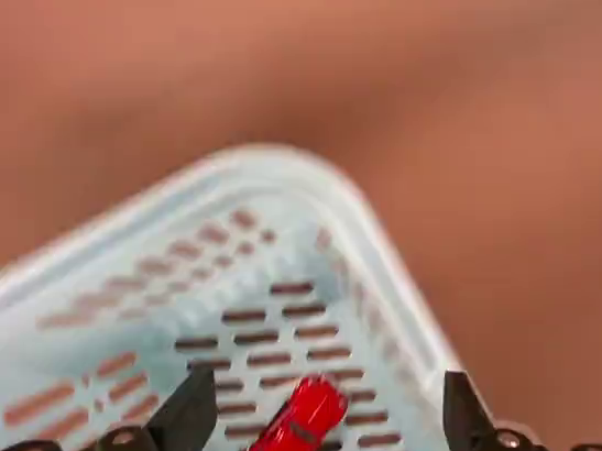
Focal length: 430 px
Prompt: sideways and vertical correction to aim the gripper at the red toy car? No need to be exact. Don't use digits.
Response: left by five centimetres, down by fourteen centimetres

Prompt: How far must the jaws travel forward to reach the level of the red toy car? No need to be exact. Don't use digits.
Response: seventeen centimetres

